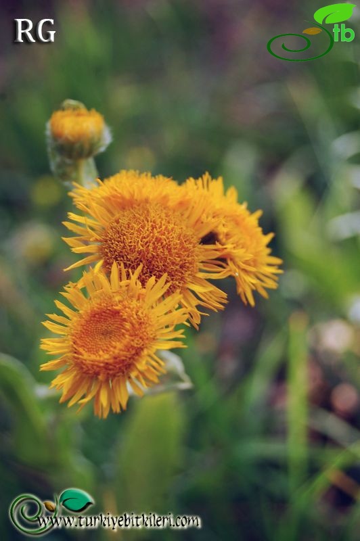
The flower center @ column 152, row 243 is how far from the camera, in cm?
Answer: About 17.6 centimeters from the camera.
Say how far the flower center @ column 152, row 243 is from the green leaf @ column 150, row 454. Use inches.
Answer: roughly 3.8 inches
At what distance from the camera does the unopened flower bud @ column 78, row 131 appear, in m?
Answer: The depth is 0.195 meters.
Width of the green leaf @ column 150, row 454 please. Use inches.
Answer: Maybe 0.8 inches.
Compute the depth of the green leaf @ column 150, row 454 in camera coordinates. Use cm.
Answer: Around 24.9 centimeters.
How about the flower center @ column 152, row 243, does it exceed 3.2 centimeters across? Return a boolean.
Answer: False
